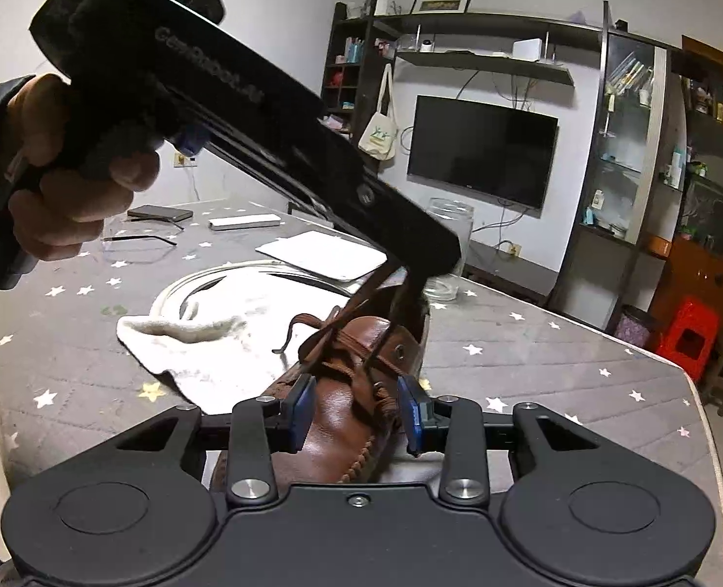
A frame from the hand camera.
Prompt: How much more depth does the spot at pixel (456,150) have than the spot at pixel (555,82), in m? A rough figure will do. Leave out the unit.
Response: 0.6

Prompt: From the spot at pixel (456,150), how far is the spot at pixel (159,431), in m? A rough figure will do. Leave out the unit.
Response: 2.6

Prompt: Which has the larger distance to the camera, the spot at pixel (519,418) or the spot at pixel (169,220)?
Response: spot at pixel (169,220)

